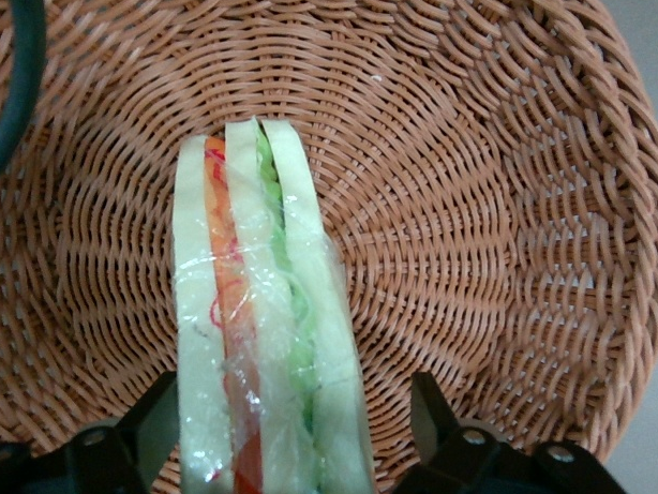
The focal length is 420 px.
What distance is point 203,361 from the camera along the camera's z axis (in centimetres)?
11.2

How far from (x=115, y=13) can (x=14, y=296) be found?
0.418 ft

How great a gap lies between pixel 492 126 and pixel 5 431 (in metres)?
0.244

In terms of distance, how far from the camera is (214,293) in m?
0.121

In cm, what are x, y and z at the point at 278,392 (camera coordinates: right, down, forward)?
(-1.3, 3.8, 10.8)

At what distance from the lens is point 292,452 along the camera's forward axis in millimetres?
103

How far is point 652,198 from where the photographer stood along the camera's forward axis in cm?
14.2

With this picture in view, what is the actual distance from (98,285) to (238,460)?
0.133 metres

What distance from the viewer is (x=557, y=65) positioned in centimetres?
14.8

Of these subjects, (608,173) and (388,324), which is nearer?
(608,173)

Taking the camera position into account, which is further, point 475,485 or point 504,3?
point 504,3

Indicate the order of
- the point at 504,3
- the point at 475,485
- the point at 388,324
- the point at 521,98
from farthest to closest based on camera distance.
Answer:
the point at 388,324 → the point at 521,98 → the point at 504,3 → the point at 475,485

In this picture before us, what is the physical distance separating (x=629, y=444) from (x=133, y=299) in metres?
0.271

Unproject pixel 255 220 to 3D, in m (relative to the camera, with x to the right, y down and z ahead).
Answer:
(-0.024, -0.009, 0.136)

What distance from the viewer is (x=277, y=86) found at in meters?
0.182

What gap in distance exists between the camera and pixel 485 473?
0.311ft

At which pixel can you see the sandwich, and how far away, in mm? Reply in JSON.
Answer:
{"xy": [259, 328], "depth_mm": 115}

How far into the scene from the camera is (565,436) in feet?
0.538
